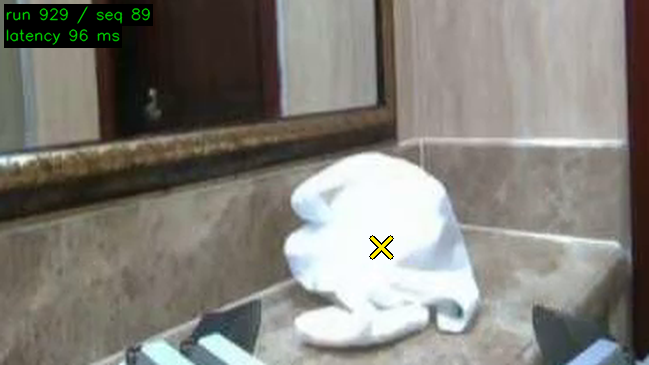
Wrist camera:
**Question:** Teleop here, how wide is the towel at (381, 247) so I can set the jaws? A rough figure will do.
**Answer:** 22 centimeters

